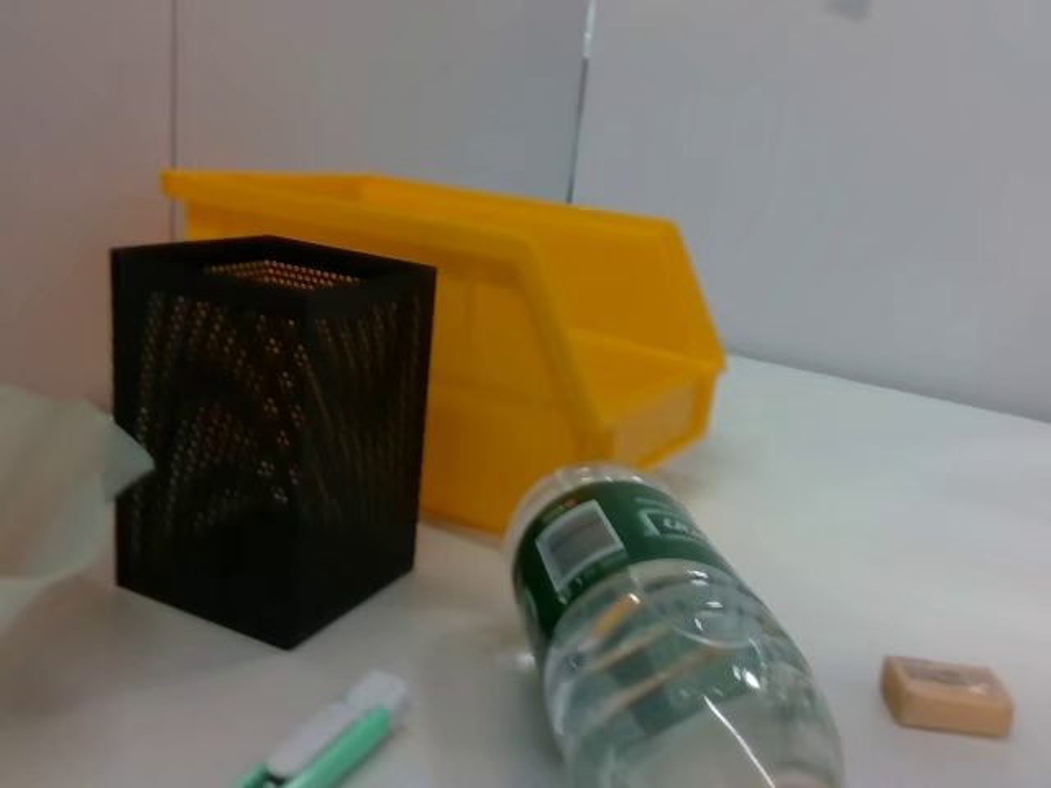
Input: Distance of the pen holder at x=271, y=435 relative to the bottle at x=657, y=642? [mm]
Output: My estimate is 127mm.
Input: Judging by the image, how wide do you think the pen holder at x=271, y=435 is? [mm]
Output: Looks like 90mm.
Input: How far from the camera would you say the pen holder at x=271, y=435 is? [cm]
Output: Close to 28.6cm.
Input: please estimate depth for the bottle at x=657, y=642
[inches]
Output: It's roughly 8.7in from the lens.
